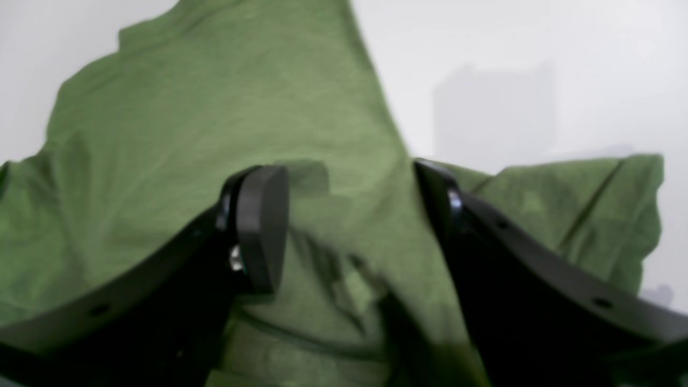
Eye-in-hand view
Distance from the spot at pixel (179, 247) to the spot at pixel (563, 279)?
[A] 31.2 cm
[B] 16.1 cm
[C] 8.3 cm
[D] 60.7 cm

C

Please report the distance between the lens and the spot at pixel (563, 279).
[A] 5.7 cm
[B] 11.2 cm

A

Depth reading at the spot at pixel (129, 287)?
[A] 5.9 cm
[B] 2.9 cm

A

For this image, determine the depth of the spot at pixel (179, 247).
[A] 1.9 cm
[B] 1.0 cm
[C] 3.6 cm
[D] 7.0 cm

D

